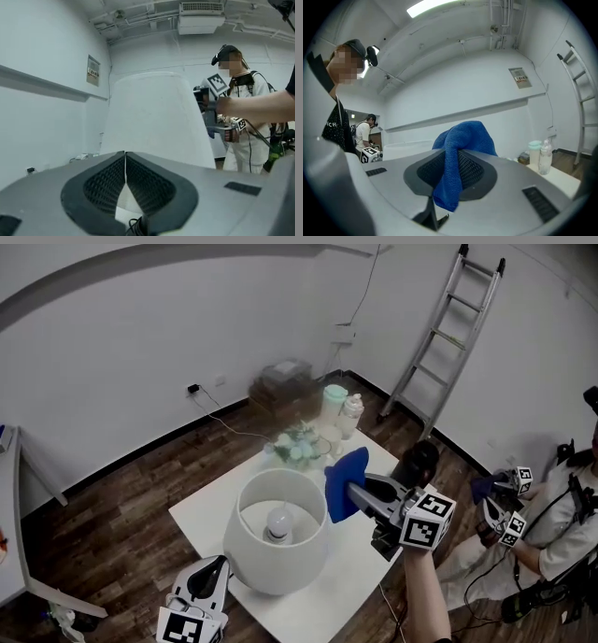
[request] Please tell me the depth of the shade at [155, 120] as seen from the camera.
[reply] Roughly 13 cm
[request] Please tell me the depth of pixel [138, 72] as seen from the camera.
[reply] Roughly 243 cm
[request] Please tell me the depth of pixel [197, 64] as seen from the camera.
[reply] Roughly 229 cm
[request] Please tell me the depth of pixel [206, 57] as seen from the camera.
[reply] Roughly 225 cm
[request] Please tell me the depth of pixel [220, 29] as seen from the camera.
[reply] Roughly 213 cm
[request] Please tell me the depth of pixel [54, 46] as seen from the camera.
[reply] Roughly 93 cm
